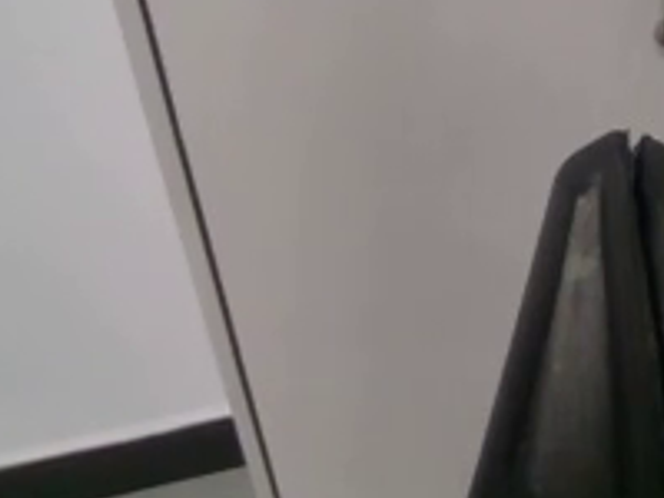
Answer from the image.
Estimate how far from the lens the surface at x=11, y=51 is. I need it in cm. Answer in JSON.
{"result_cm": 69.0}

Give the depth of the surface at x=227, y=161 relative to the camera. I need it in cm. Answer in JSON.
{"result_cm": 44.3}

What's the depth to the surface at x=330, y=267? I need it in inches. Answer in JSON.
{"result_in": 19.4}

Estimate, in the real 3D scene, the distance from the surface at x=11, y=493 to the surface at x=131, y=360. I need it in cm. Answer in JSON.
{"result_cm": 16.6}

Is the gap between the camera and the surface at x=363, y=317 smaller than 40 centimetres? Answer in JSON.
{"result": false}

